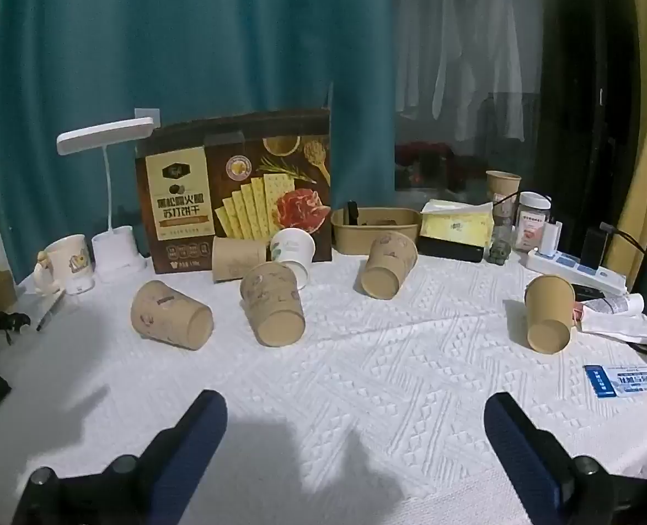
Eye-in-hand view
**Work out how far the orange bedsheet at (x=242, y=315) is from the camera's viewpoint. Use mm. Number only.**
Not found

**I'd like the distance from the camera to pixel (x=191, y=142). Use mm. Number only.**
490

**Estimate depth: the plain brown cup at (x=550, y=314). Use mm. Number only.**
306

